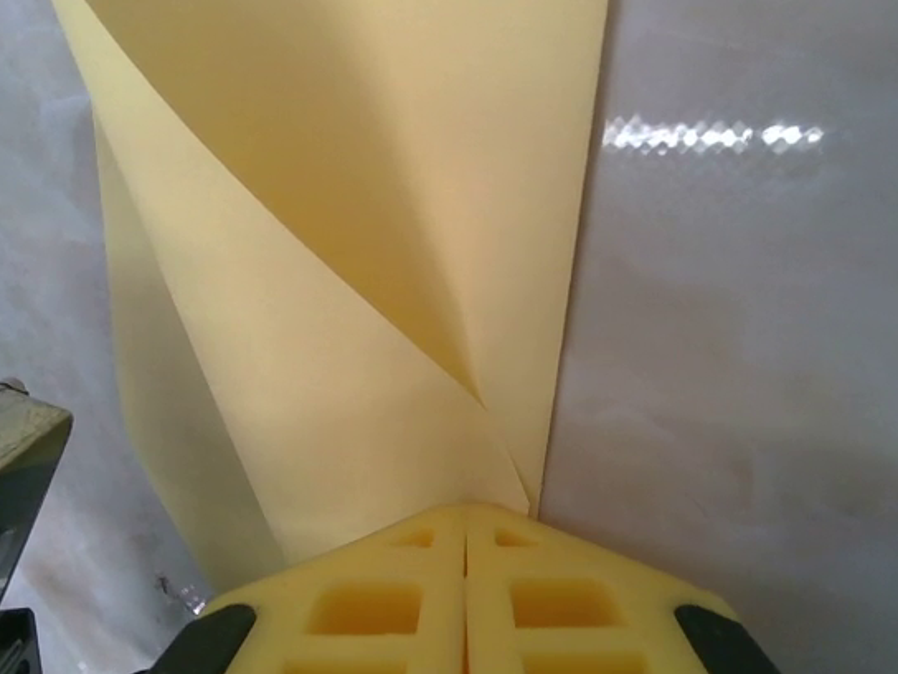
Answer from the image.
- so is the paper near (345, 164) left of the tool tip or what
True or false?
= True
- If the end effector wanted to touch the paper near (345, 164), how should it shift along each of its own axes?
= 0.016 m to the left, 0.051 m up and 0.015 m forward
